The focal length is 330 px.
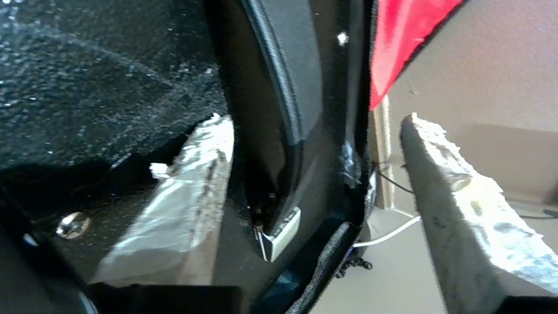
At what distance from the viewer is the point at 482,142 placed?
0.470 metres

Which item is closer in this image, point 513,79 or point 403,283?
point 513,79

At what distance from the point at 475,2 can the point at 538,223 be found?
0.395 metres

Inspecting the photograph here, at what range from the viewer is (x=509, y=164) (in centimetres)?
46.8

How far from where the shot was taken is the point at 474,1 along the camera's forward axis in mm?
331

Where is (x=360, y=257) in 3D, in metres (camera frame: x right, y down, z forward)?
(0.189, 0.233, 0.771)

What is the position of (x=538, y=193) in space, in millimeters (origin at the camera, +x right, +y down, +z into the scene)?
(378, 53, 473)

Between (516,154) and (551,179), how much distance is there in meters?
0.055

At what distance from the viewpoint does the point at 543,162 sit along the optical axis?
427 mm

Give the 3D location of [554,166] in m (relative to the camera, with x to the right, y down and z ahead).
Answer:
(0.358, 0.013, 0.421)

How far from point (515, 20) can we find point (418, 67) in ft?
0.427

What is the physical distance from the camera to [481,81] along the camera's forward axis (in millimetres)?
394

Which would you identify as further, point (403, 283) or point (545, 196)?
point (403, 283)

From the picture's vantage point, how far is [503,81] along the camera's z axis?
1.240ft

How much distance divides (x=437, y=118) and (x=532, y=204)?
20.0cm

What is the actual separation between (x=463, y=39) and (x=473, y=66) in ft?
0.127

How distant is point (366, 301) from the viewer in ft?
2.392

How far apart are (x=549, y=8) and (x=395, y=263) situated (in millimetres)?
575

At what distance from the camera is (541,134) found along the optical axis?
0.398 m

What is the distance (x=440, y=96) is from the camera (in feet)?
1.488
